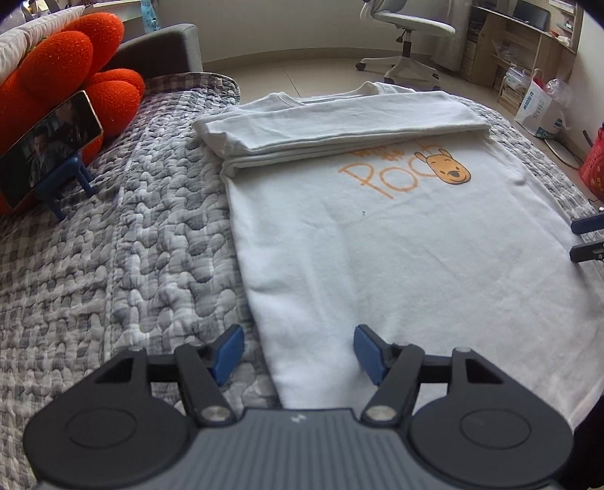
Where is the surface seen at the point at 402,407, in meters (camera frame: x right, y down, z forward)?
(0.027, 0.037, 0.063)

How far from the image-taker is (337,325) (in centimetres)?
16.5

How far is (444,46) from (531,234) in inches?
92.36

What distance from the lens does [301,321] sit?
0.540 ft

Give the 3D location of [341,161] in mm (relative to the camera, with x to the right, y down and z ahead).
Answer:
(42, -100, 255)

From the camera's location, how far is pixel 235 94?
53.6 cm

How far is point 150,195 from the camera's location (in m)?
0.25

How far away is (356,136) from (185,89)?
0.47 metres

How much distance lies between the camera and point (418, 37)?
1565 millimetres

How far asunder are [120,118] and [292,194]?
1.131 feet

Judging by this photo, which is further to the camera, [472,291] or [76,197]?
[76,197]

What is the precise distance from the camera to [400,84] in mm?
1367

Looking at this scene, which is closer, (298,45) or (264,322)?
(264,322)

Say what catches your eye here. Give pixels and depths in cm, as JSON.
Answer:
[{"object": "blue stand", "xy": [67, 174], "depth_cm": 23.9}]

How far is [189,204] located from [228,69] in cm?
199.7

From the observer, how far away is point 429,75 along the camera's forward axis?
1315mm

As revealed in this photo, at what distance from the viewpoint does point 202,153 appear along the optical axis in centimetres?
27.5
